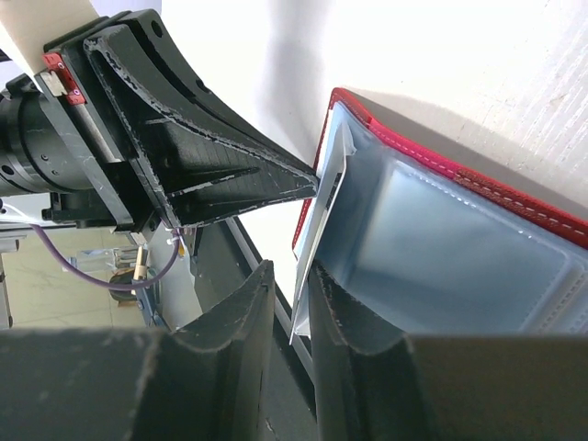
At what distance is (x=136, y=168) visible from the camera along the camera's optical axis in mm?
179

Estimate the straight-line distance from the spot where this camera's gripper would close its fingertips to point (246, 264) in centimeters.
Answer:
17.7

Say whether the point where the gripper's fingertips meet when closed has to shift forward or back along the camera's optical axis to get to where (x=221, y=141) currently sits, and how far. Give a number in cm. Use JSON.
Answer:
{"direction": "forward", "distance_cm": 2.5}

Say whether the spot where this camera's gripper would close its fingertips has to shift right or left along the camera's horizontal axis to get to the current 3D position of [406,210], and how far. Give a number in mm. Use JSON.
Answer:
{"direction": "right", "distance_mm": 44}

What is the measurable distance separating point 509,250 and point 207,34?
0.368 metres

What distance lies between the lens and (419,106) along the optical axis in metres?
0.142

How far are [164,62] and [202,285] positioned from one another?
30.0 centimetres

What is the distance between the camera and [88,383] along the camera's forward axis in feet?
0.101

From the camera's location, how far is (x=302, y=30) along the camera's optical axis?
212 mm

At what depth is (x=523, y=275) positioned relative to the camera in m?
0.108

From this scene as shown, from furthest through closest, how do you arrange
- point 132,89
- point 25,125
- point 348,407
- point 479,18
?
point 25,125 > point 132,89 > point 479,18 > point 348,407

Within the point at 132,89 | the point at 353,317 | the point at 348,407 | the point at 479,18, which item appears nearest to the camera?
the point at 348,407

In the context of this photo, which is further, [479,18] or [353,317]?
[479,18]

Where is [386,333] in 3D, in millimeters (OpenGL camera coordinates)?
(19, -23, -75)

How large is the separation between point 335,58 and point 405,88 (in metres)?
0.055

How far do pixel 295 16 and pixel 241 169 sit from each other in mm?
108

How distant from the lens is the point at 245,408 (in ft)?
0.201

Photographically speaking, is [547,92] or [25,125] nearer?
[547,92]

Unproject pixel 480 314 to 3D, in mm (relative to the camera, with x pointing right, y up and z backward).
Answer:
(63, -30, -120)

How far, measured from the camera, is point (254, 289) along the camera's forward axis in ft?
0.350

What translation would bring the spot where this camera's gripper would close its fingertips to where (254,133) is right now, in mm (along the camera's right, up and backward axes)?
(-20, 66, -39)

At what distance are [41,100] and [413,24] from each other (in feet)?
0.526

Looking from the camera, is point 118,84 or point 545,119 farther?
point 118,84

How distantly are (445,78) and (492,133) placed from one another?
1.16 inches

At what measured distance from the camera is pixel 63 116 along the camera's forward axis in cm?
15.2

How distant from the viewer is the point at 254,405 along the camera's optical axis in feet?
0.222

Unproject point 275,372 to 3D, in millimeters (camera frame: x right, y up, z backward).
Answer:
(-15, -111, -270)
